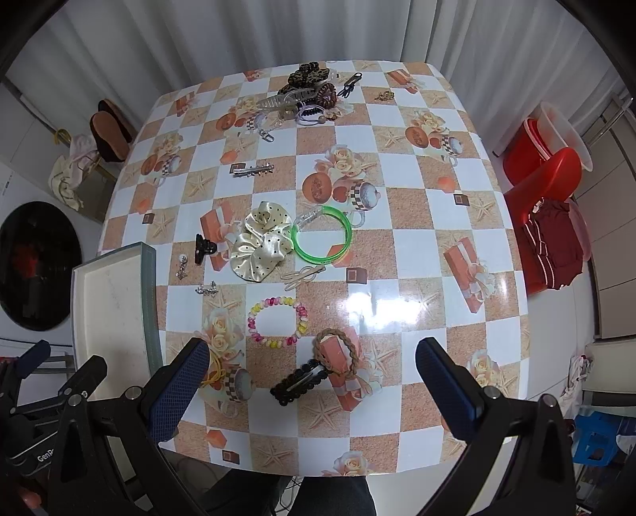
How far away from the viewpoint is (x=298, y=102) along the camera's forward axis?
0.358 meters

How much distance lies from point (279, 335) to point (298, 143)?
0.957ft

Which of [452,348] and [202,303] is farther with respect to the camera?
[202,303]

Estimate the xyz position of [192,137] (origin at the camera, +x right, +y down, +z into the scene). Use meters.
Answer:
(-0.230, -0.258, 0.383)

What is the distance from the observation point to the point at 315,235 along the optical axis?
31.3cm

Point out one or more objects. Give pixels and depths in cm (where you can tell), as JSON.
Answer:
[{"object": "brown braided band", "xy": [336, 349]}, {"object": "green bangle", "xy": [322, 240]}, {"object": "cream scrunchie", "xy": [260, 244], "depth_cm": 29.7}, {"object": "bead bracelet", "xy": [278, 321]}, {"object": "black clip", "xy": [300, 381], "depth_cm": 26.4}]

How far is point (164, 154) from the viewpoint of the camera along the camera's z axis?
0.378 metres

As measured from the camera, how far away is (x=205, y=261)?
31.8cm

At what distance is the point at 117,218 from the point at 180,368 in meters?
0.438

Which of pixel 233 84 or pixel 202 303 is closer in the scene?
pixel 202 303

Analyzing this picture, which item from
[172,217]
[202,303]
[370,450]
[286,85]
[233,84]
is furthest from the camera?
[233,84]

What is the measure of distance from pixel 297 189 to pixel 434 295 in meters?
0.234

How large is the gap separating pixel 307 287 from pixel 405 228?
152 millimetres

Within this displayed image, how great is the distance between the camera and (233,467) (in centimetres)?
24.3

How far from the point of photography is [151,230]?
1.110 ft

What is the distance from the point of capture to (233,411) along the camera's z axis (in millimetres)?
266

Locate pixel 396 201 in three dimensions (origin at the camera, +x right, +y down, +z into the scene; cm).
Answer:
(11.8, -9.7, 31.6)

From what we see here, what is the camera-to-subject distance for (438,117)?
348 mm
